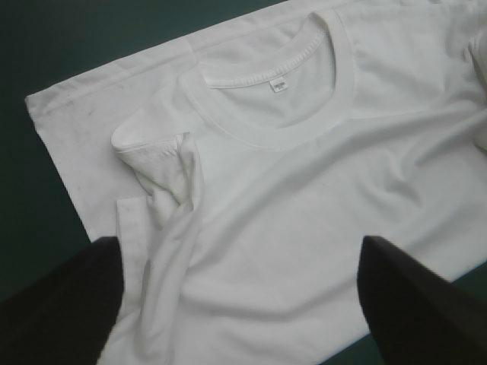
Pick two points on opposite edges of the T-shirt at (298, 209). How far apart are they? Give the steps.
True span ~ 34.2 cm
Edges: (245, 16), (338, 350)
Apparent span = sqrt((338 - 245)**2 + (350 - 16)**2) = 347 px
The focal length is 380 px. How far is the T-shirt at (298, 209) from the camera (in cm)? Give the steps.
Distance = focal length * true span / apparent span = 380 * 34.2 / 347 = 37.5 cm
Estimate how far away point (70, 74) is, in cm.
37.0
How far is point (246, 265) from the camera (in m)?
0.350
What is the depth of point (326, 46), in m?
0.407
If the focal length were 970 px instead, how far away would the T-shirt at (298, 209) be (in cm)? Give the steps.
Distance = focal length * true span / apparent span = 970 * 34.2 / 347 = 95.6 cm
